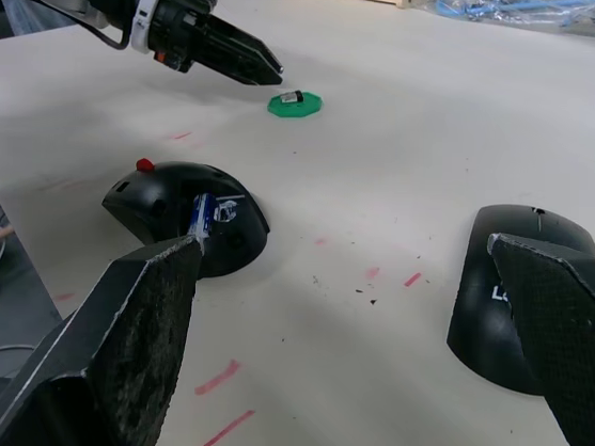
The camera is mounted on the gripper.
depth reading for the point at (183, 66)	32.7 cm
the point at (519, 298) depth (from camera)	9.0 cm
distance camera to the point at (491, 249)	10.6 cm
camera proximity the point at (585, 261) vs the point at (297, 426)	the point at (585, 261)
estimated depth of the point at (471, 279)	17.3 cm
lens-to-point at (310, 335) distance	17.7 cm
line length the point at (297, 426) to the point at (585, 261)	11.0 cm
